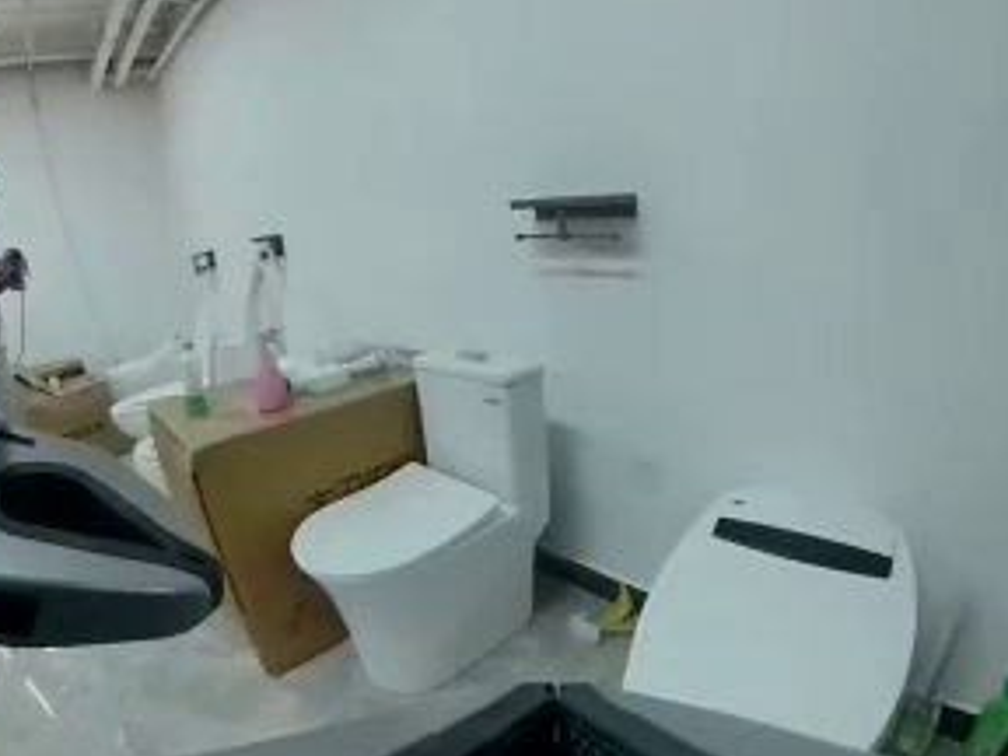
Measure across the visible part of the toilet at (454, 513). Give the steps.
Real span: about 77.3 cm
Endpoints: (357, 653), (542, 390)
Apparent span = sqrt((542 - 357)^2 + (653 - 390)^2) = 322 px
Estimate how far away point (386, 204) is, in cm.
165.6
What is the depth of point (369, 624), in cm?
111.5
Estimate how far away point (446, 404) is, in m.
1.318
